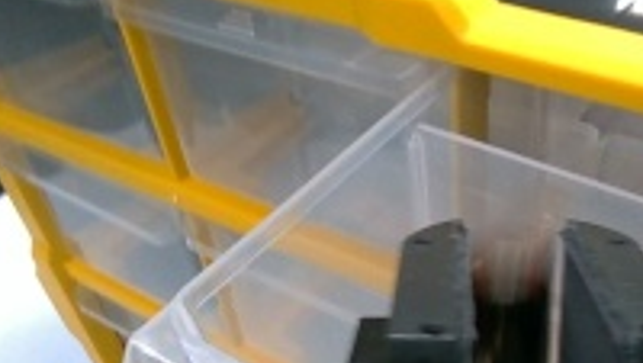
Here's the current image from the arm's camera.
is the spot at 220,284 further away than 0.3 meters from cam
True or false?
False.
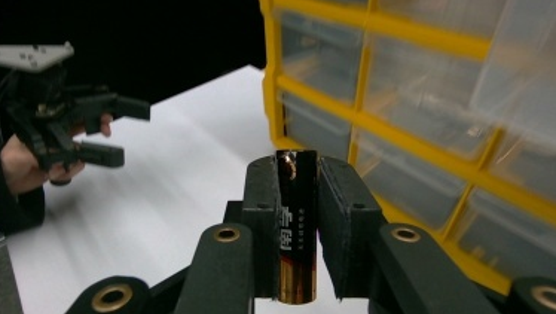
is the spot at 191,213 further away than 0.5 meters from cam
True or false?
False.
